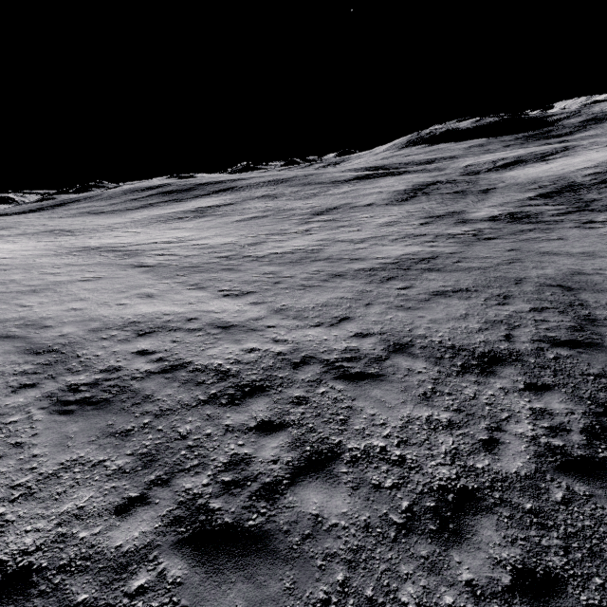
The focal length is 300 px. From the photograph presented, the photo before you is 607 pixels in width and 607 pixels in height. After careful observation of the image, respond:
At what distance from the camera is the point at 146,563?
3779mm

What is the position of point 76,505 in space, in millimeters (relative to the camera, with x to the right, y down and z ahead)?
(-3239, 2888, 4328)

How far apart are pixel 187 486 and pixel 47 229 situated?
153 ft

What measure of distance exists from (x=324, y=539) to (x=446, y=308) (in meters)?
8.02

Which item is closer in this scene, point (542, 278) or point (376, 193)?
point (542, 278)

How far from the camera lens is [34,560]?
372cm

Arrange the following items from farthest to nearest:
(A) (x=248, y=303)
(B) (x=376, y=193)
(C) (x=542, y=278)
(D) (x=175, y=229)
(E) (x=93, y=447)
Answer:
(B) (x=376, y=193) > (D) (x=175, y=229) > (C) (x=542, y=278) > (A) (x=248, y=303) > (E) (x=93, y=447)

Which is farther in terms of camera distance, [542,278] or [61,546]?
[542,278]

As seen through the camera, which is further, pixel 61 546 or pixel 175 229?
pixel 175 229

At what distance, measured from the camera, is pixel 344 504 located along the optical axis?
14.5 ft

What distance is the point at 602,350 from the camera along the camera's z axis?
7.66 metres

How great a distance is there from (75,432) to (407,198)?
32.8m

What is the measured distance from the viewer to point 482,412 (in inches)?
238

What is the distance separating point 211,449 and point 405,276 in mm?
10237

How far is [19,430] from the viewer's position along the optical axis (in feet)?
17.9

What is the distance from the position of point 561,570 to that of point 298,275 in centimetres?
1136

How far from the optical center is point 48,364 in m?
7.21

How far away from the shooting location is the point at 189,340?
8430mm

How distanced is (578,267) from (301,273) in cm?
1132

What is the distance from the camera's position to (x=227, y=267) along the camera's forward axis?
49.2ft

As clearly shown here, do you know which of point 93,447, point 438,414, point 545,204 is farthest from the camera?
point 545,204

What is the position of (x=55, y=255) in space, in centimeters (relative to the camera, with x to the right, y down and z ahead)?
(-1518, -293, 1858)

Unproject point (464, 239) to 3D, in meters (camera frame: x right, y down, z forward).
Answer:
(9.01, -3.59, 17.02)
